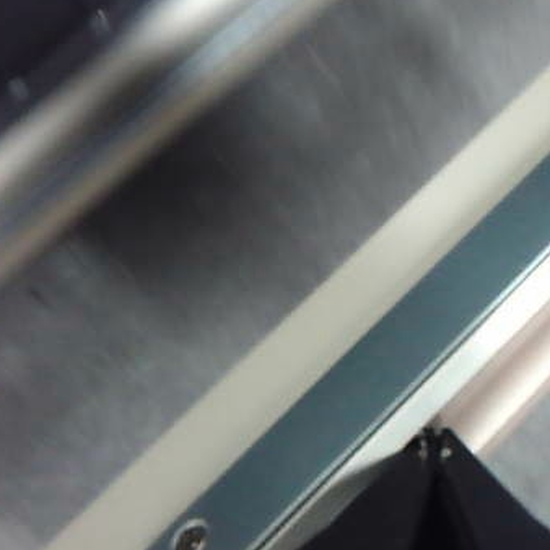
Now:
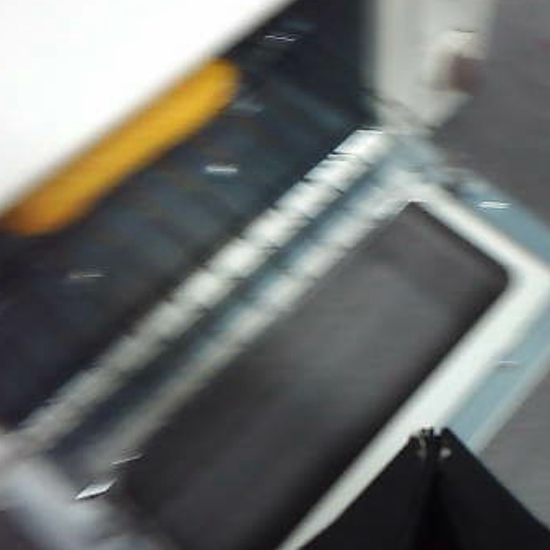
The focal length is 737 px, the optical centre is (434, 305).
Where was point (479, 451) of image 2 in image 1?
out of view
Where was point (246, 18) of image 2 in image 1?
out of view
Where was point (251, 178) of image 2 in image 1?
out of view
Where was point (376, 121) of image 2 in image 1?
out of view
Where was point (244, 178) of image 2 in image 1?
out of view
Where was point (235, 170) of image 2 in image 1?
out of view
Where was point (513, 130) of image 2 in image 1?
out of view
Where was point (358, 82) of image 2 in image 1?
out of view
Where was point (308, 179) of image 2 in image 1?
out of view
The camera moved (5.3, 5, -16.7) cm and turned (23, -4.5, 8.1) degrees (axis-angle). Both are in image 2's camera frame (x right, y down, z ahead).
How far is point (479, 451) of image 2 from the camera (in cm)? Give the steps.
In image 1: out of view, so can't triangulate
Depth by eye ≈ 41.0 cm
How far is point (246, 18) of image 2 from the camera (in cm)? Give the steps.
In image 1: out of view, so can't triangulate
Depth by eye ≈ 27.5 cm
